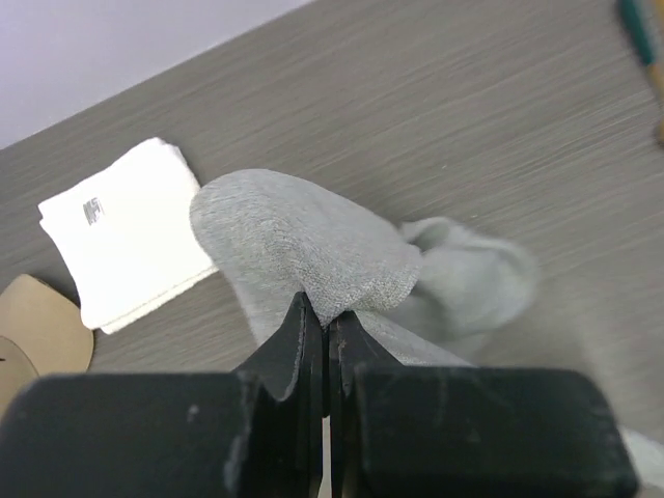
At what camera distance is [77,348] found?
0.49 meters

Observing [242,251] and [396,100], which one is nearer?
[242,251]

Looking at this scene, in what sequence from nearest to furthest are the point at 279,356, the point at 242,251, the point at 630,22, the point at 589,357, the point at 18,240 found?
the point at 279,356, the point at 242,251, the point at 589,357, the point at 630,22, the point at 18,240

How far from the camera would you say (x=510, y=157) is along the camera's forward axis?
43.6 centimetres

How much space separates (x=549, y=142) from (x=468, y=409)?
47.4cm

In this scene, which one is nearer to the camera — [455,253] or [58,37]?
[455,253]

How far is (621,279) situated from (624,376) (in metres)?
0.09

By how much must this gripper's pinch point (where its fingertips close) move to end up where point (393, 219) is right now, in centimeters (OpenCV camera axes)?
(7.0, -5.3, 30.0)

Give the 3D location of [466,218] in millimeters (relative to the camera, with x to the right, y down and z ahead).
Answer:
(143, -35, 436)

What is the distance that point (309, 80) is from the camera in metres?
0.49

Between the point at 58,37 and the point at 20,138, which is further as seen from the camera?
the point at 20,138

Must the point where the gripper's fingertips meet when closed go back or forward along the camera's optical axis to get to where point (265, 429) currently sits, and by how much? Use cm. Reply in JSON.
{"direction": "back", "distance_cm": 10.9}

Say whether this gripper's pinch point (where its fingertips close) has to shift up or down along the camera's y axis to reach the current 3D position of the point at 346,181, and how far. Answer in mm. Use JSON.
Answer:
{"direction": "up", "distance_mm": 98}

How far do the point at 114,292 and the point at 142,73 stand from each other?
0.28 m

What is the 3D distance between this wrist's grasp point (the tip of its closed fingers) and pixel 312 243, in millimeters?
22

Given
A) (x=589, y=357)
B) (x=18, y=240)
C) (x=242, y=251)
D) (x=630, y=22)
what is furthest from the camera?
(x=18, y=240)

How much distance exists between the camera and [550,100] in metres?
0.44

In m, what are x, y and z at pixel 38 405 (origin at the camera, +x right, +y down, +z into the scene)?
(-0.023, 0.012, 0.032)

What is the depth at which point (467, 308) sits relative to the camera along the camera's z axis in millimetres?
395

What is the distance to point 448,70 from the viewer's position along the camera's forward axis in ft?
1.51

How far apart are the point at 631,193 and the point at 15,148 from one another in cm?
76.0

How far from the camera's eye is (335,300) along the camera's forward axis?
0.429 ft

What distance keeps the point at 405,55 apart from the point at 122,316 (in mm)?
445

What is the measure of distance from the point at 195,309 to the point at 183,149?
0.653ft

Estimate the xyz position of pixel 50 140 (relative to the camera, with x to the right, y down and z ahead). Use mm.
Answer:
(-383, -150, 546)

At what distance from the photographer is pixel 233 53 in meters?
0.51

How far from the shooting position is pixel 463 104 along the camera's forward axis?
1.486ft
